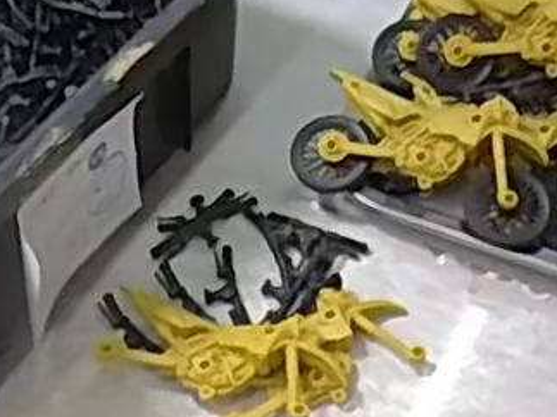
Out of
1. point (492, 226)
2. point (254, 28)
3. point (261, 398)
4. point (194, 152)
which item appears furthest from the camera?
point (254, 28)

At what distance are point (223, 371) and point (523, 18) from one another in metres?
0.22

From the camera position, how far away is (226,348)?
445 millimetres

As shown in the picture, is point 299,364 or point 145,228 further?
point 145,228

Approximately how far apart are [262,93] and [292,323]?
0.529ft

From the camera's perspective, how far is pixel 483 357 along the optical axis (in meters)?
0.47

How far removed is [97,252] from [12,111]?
95mm

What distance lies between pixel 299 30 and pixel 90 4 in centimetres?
11.5

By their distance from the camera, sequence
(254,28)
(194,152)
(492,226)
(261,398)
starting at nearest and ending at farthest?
1. (261,398)
2. (492,226)
3. (194,152)
4. (254,28)

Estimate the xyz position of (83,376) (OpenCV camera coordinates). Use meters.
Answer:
(-0.081, 0.070, 0.452)

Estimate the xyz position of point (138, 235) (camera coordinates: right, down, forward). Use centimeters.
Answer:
(-6.4, 1.2, 50.3)

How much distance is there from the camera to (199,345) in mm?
446

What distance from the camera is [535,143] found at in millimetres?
495

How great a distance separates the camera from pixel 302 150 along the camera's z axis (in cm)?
51.2

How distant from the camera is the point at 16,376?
0.45 meters

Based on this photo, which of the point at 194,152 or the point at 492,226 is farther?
the point at 194,152

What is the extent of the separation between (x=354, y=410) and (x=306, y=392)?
22 mm

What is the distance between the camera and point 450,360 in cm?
46.4

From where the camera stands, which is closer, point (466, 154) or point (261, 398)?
point (261, 398)

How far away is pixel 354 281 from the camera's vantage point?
492 mm

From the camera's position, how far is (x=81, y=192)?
1.480 ft

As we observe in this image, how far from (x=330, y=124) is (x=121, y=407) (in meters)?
0.16

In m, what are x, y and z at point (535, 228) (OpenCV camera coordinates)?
(0.116, 0.009, 0.486)
